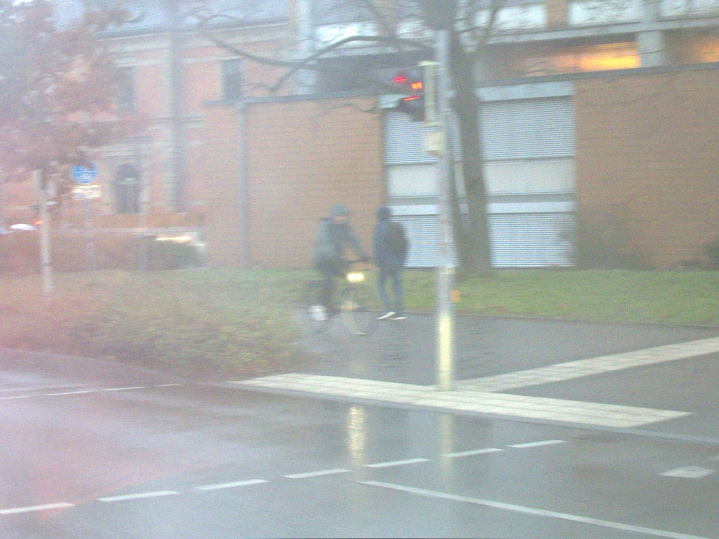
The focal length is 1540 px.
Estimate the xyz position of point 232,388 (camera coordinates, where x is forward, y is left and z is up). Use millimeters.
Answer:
(17192, 1423, -1316)

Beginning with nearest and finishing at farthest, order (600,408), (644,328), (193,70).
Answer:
(600,408) → (644,328) → (193,70)

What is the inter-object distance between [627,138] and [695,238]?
2997mm

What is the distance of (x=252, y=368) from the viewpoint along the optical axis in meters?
17.3

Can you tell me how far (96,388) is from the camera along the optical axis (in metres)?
19.7

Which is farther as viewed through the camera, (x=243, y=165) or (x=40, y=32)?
(x=243, y=165)

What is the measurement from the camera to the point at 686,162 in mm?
36625

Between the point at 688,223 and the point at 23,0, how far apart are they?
64.9 feet

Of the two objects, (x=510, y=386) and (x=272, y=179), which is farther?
(x=272, y=179)

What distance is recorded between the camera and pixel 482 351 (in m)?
18.5

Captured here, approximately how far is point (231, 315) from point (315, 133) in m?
26.1

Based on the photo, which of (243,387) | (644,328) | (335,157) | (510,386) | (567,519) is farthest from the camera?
(335,157)

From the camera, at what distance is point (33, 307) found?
22.6m

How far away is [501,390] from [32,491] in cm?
646

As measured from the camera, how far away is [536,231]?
39218 mm

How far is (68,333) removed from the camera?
20.1m

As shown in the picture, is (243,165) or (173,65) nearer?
(243,165)

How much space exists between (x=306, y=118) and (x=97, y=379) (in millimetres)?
24753

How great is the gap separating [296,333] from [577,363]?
3367mm

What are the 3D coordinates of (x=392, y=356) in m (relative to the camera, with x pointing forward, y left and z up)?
(18.84, -0.40, -1.06)

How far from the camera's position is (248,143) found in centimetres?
4462

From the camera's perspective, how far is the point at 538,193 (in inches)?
1547

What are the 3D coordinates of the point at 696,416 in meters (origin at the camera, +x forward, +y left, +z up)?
(12.90, -2.82, -1.22)
